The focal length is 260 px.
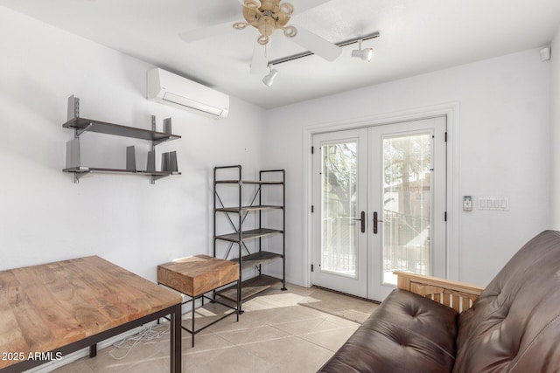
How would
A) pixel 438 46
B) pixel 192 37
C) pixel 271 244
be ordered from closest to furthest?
pixel 192 37 → pixel 438 46 → pixel 271 244

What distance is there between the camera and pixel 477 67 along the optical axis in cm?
240

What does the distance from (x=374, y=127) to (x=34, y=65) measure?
9.96 feet

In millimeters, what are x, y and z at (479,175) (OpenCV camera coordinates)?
(1811, -103, 2391)

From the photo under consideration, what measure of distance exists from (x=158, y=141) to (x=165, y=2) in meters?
1.19

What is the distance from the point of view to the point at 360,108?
3.06m

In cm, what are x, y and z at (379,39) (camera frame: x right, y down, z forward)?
(77, -114, 205)

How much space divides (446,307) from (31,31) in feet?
11.2

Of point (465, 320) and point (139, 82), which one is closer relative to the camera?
point (465, 320)

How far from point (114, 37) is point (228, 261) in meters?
2.15

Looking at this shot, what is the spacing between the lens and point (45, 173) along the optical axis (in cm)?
188

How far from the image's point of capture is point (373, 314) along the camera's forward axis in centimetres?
161

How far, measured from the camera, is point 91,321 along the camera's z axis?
105 centimetres

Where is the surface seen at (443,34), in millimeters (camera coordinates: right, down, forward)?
(1224, -1142, 1980)

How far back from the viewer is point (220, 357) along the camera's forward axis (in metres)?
2.06

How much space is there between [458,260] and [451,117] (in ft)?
4.48

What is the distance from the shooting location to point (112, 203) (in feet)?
7.29

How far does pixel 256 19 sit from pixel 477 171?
7.56 ft

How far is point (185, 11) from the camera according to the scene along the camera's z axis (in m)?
1.75

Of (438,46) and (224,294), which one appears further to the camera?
(224,294)

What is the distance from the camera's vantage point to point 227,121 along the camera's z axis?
3.27 m

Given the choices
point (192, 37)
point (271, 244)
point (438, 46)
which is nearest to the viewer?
point (192, 37)

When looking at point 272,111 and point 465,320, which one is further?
point 272,111
